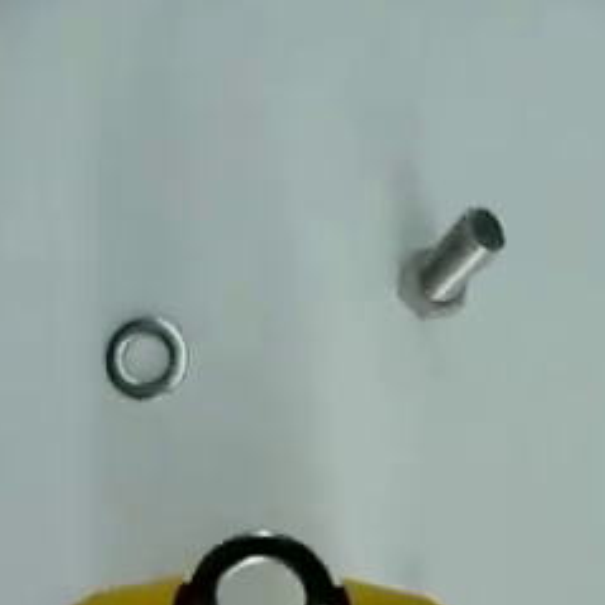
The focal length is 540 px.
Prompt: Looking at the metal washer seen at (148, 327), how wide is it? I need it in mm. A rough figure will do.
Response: 34 millimetres

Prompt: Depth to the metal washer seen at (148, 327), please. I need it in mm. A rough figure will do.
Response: 228 millimetres

